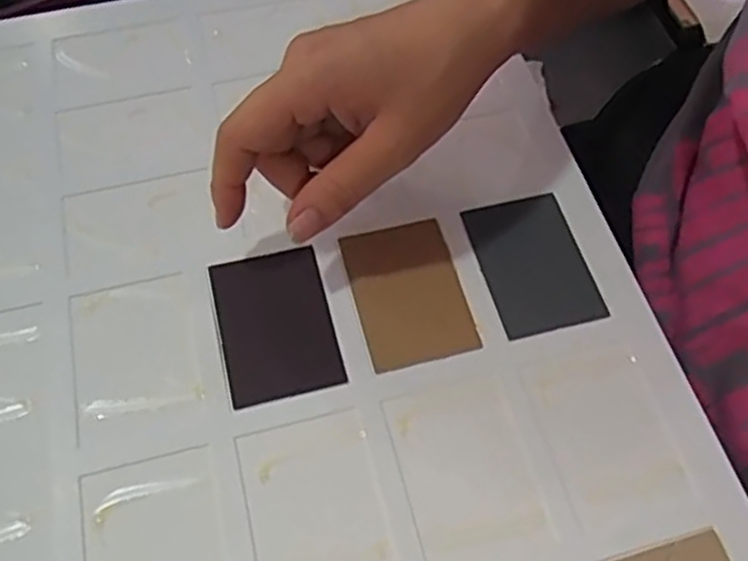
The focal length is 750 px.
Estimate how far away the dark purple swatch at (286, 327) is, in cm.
32.5
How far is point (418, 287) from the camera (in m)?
0.33
